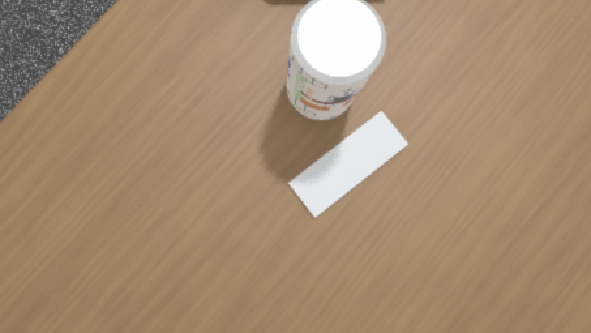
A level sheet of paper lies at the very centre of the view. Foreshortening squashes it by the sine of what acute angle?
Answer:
85 deg
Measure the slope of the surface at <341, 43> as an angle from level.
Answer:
0 deg
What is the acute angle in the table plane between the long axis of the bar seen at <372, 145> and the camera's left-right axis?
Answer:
38 deg
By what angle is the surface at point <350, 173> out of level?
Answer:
0 deg
